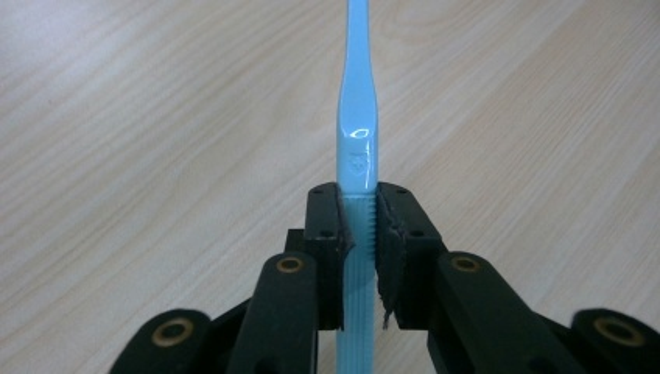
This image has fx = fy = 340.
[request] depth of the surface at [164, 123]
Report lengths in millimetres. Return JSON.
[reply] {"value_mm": 171}
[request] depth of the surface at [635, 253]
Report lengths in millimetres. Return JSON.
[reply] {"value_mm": 159}
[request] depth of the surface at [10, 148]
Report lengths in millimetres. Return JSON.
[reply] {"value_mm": 163}
